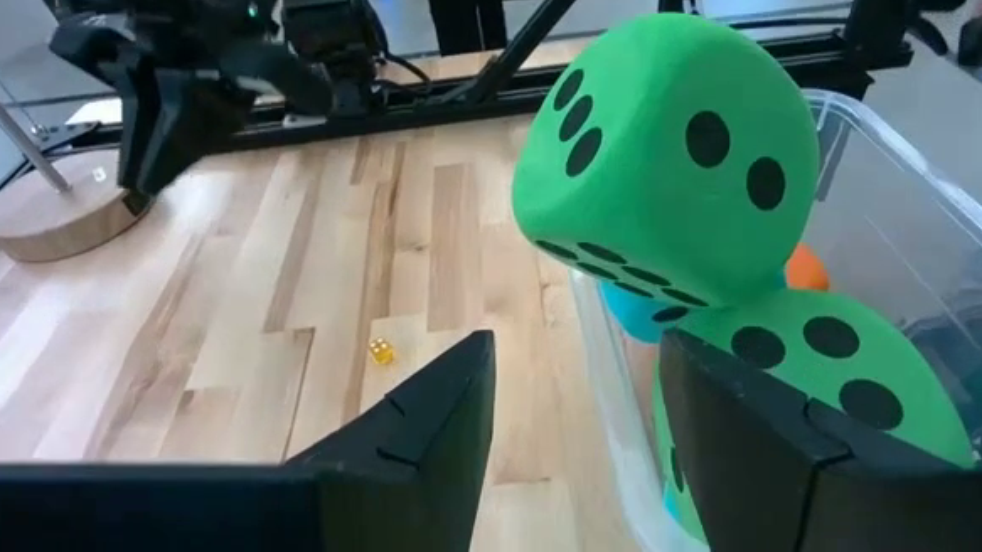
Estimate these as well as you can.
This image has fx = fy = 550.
Q1. How far away from the fingertips is the foam dice near column 664, row 182?
A1. ~6.6 cm

